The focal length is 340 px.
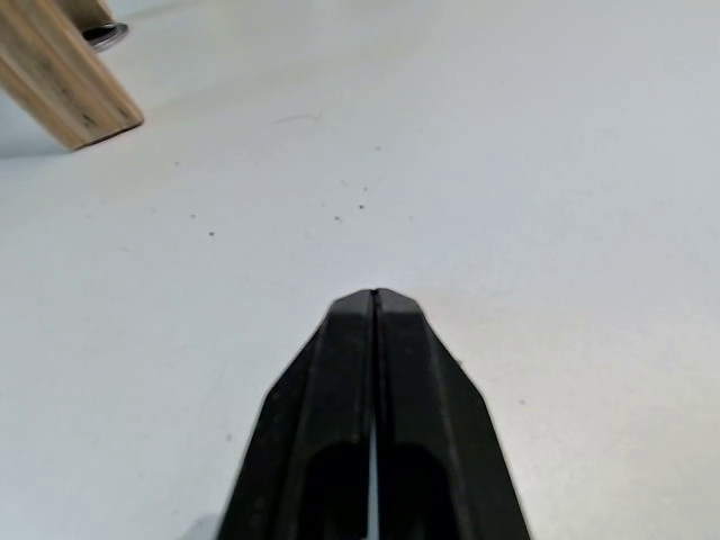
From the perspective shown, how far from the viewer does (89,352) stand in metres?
0.113

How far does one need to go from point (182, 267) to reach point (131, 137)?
0.115 meters

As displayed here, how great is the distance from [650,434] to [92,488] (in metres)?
0.140

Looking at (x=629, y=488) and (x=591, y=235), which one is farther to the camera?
(x=591, y=235)

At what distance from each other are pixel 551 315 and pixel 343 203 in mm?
85

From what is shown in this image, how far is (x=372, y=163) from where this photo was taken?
0.150 meters

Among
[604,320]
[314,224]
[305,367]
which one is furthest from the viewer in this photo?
[314,224]

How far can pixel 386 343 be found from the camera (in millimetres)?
74

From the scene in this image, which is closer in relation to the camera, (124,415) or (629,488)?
(629,488)

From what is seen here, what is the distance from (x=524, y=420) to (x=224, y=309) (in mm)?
96

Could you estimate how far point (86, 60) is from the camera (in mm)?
169

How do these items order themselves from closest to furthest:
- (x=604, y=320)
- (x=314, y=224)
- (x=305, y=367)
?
(x=305, y=367) → (x=604, y=320) → (x=314, y=224)

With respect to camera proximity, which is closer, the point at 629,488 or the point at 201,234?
the point at 629,488

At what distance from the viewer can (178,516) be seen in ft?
0.267

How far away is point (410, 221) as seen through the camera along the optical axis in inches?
5.06

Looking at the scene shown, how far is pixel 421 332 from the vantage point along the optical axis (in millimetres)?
80

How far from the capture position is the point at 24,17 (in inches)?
5.80

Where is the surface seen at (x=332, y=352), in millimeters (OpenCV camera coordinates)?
(-7, 13, 71)

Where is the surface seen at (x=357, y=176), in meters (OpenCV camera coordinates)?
(-0.003, -0.048, 0.147)

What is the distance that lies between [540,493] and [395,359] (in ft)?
0.151

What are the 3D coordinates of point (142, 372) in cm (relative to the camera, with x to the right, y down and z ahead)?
(-6.9, 2.6, 10.6)

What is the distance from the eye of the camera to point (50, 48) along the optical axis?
159 millimetres

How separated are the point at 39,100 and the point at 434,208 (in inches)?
8.09
